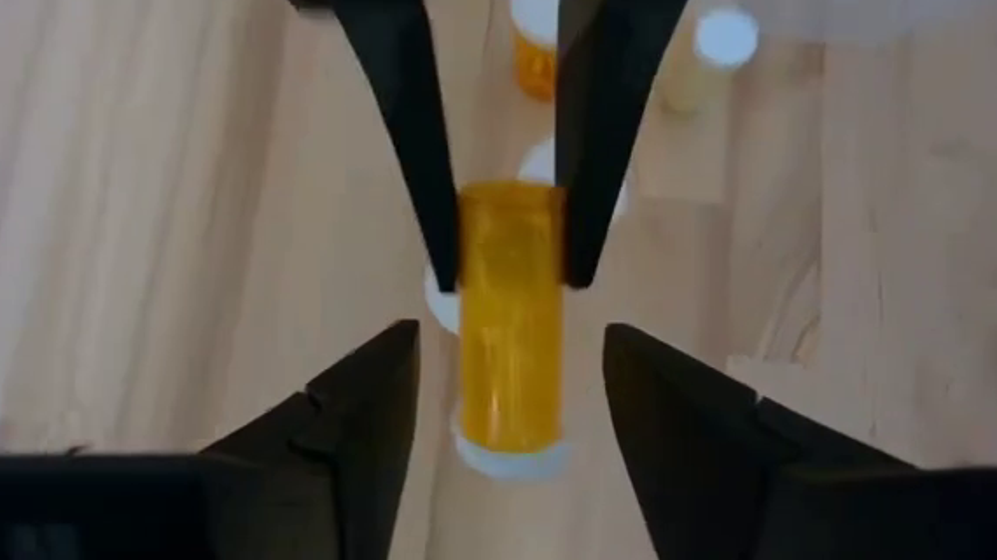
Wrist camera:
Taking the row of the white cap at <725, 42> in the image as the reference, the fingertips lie below it.
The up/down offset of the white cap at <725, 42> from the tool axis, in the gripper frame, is 59 mm up.
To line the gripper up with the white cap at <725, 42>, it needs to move 101 mm to the right.
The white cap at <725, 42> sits 247 mm from the camera.
